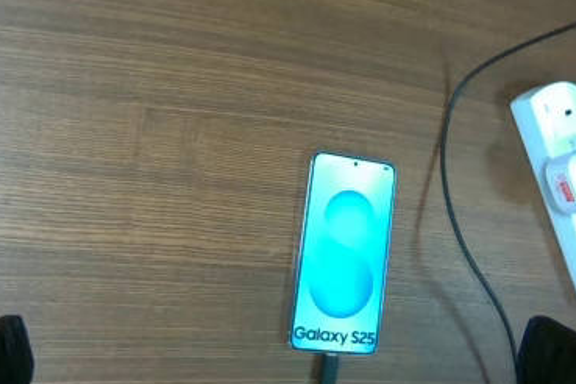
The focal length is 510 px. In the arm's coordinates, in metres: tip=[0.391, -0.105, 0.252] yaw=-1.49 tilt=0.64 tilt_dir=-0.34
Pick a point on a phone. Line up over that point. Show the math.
Phone: pixel (339, 284)
Where the gripper would land: (165, 254)
Offset right in the picture ≈ 0.127 m
Offset up in the picture ≈ -0.022 m
Picture right, in the arm's axes = (cos(yaw), sin(yaw)) = (cos(-1.49), sin(-1.49)) = (0.081, -0.997)
Picture up, in the arm's axes = (-sin(yaw), cos(yaw)) = (0.997, 0.081)
Move = offset right × picture right + offset up × picture up = 0.127 × (0.081, -0.997) + (-0.022) × (0.997, 0.081) = (-0.012, -0.128) m
New position = tip + move = (0.391, -0.105) + (-0.012, -0.128) = (0.379, -0.233) m
Distance to move = √((-0.012)² + (-0.128)²) = 0.129 m
Lined up before the move (within 0.02 m)? 0.129 ≥ 0.02, so no
